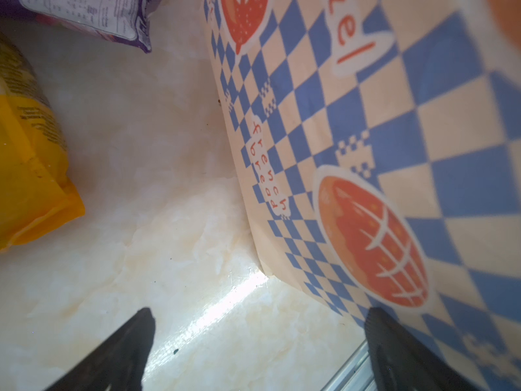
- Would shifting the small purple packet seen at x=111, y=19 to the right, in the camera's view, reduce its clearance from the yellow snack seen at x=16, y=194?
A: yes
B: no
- B
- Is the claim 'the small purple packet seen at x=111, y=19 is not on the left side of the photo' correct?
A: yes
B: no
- B
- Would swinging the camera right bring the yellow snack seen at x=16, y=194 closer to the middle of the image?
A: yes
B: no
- B
